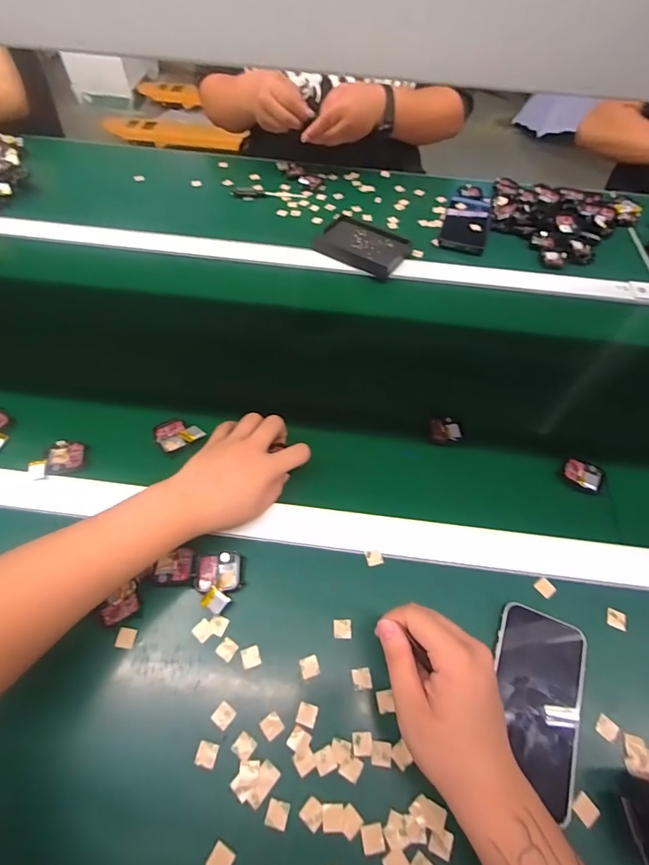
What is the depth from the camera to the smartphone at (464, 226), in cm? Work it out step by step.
Edge pixels: (471, 198), (459, 252)
True size parallel to the image plane ≈ 9.8 cm
Size in the image = √((471 − 459)² + (252 − 198)²) = 55 px
Focal length ≈ 420 px
Distance = focal length × true size ÷ size in the image = 420 × 9.8 ÷ 55 = 74.8 cm
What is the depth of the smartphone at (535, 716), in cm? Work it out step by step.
Edge pixels: (572, 625), (555, 820)
True size parallel to the image plane ≈ 16.5 cm
Size in the image = √((572 − 555)² + (820 − 625)²) = 196 px
Distance = focal length × true size ÷ size in the image = 420 × 16.5 ÷ 196 = 35.4 cm
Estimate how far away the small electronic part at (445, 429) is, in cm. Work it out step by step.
Edge pixels: (429, 431), (462, 431)
True size parallel to the image plane ≈ 3.9 cm
Size in the image = 462 − 429 = 33 px
Distance = focal length × true size ÷ size in the image = 420 × 3.9 ÷ 33 = 49.6 cm
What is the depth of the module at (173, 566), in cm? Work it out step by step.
Edge pixels: (154, 566), (194, 566)
True size parallel to the image plane ≈ 3.7 cm
Size in the image = 194 − 154 = 40 px
Distance = focal length × true size ÷ size in the image = 420 × 3.7 ÷ 40 = 38.9 cm
